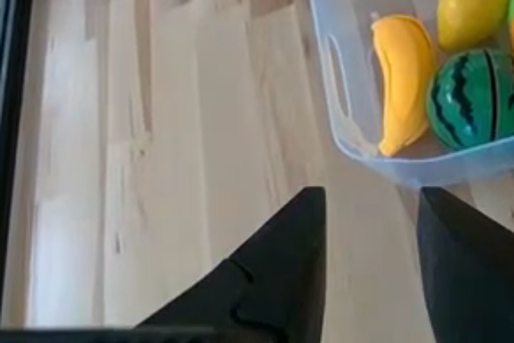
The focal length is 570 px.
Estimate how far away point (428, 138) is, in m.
0.354
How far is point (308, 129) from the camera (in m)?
0.394
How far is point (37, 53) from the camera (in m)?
0.538
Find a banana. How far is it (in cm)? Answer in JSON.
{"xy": [402, 78], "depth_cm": 34.0}
